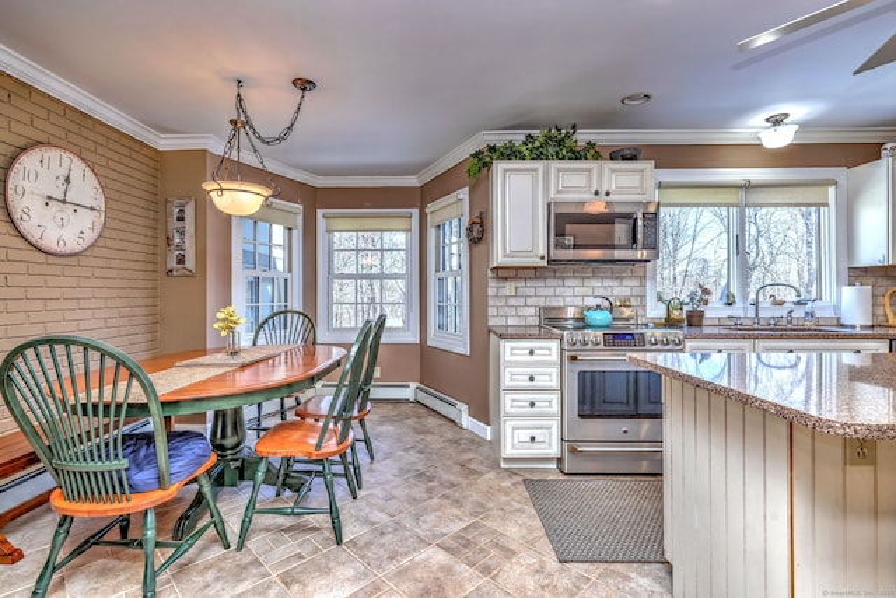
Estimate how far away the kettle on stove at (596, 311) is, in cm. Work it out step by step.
Edges: (597, 296), (597, 327)
Actual size: about 22.5 cm
Size in the image = 327 - 296 = 31 px
Focal length: about 410 px
Distance from the camera = focal length * actual size / size in the image = 410 * 22.5 / 31 = 297.6 cm
